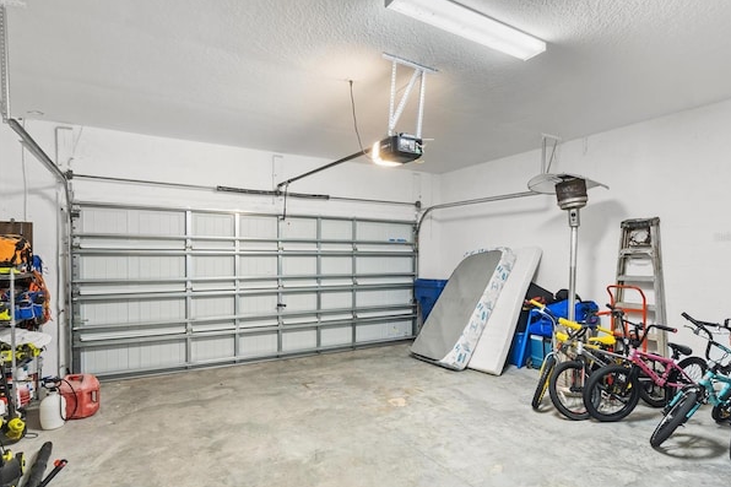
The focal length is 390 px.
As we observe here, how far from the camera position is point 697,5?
7.25 ft

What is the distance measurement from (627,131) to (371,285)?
391 cm

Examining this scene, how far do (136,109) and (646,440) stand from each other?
5274 millimetres

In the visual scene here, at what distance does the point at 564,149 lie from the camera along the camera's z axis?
5078mm

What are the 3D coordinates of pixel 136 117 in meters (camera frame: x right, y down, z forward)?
(-2.39, -1.32, 4.08)

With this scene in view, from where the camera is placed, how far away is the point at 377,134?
15.5 feet

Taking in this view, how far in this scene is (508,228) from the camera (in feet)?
19.2

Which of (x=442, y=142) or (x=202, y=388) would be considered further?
(x=442, y=142)

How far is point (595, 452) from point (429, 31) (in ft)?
10.2

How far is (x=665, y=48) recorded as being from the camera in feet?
8.89

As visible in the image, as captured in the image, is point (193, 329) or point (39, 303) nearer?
point (39, 303)

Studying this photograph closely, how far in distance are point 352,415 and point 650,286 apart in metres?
3.38

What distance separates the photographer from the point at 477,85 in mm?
3307

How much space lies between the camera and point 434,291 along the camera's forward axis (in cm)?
625

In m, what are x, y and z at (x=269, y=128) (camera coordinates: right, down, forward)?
(-1.10, -1.32, 4.49)

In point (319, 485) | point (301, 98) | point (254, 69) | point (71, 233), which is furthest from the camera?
point (71, 233)

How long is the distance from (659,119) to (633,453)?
132 inches

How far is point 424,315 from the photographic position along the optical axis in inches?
257

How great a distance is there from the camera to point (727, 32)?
2.51 metres

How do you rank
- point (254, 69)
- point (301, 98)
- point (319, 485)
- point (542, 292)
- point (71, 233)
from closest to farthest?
1. point (319, 485)
2. point (254, 69)
3. point (301, 98)
4. point (71, 233)
5. point (542, 292)

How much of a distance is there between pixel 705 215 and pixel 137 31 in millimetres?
5055

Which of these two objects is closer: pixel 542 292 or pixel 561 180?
pixel 561 180

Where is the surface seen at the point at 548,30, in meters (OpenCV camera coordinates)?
(1.15, -1.34, 2.46)
